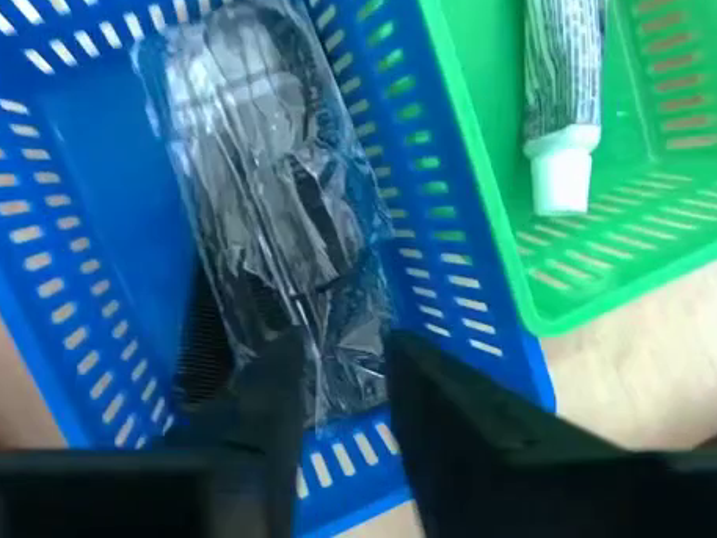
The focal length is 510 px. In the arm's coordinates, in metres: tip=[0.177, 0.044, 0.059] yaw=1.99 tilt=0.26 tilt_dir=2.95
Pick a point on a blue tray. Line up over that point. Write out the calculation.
Blue tray: pixel (24, 209)
Where the gripper would land: (309, 306)
Gap right in the image: about -0.073 m
Gap up in the image: about 0.028 m
Image right, in the arm's axes = (cos(yaw), sin(yaw)) = (cos(1.99), sin(1.99)) = (-0.407, 0.913)
Image up, in the arm's axes = (-sin(yaw), cos(yaw)) = (-0.913, -0.407)
Move = gap right * image right + gap up * image up = -0.073 * (-0.407, 0.913) + 0.028 * (-0.913, -0.407) = (0.004, -0.078) m
Goal = tip + move = (0.177, 0.044) + (0.004, -0.078) = (0.181, -0.034) m
Length of the move = sqrt(0.004^2 + (-0.078)^2) = 0.078 m
Already lined up (within 0.02 m)? 0.078 >= 0.02, so no
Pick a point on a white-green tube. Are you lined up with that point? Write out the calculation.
White-green tube: pixel (560, 90)
Where the gripper would land: (309, 306)
Gap right in the image: about 0.085 m
Gap up in the image: about 0.065 m
Image right, in the arm's axes = (cos(yaw), sin(yaw)) = (cos(1.99), sin(1.99)) = (-0.407, 0.913)
Image up, in the arm's axes = (-sin(yaw), cos(yaw)) = (-0.913, -0.407)
Move = gap right * image right + gap up * image up = 0.085 * (-0.407, 0.913) + 0.065 * (-0.913, -0.407) = (-0.094, 0.051) m
Goal = tip + move = (0.177, 0.044) + (-0.094, 0.051) = (0.083, 0.095) m
Length of the move = sqrt((-0.094)^2 + 0.051^2) = 0.107 m
Lined up (within 0.02 m)? 0.107 >= 0.02, so no
